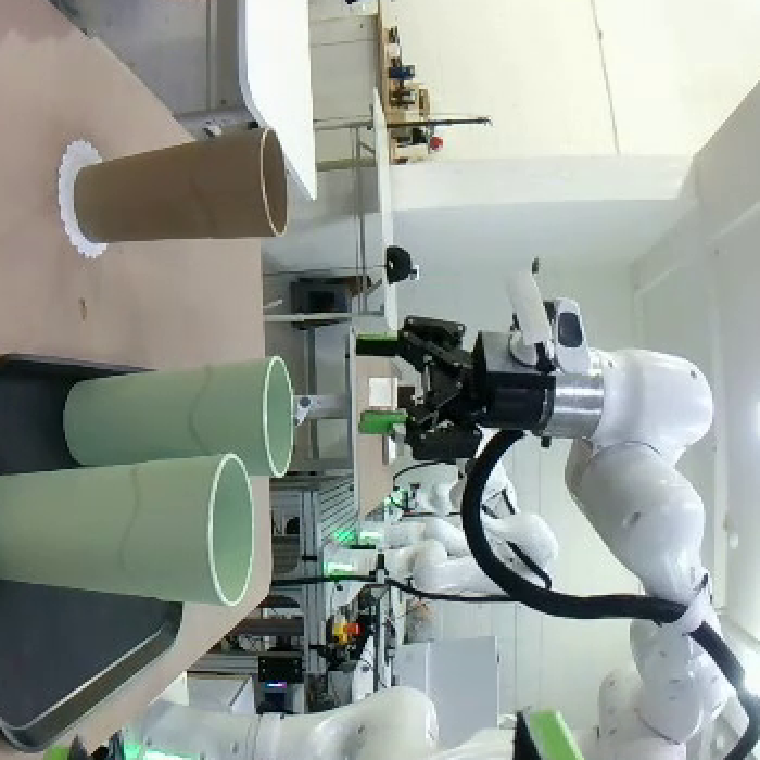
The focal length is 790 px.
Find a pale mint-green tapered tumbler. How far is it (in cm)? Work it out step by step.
Position in the image: (159, 530)
Endpoints: (115, 467), (115, 591)
Apparent size = 591 − 467 = 124 px
True size ≈ 7.0 cm
Distance from the camera = focal length × true size ÷ apparent size = 790 × 7.0 ÷ 124 = 44.6 cm
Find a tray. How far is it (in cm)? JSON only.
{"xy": [53, 650], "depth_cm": 53.3}
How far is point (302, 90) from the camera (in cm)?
157.1
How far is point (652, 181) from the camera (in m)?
3.81
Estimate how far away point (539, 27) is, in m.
3.97
